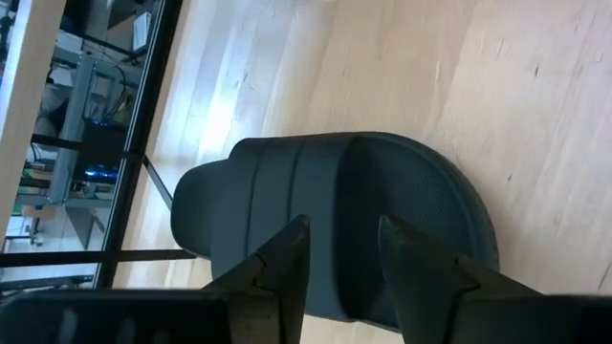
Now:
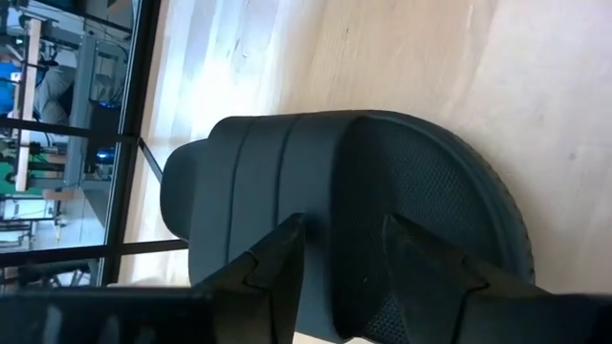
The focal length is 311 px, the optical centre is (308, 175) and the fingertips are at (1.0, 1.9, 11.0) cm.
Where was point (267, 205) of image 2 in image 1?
[280, 214]
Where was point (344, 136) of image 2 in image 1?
[346, 152]
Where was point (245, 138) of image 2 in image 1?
[262, 155]
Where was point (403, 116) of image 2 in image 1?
[394, 136]
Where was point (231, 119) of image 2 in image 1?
[249, 140]
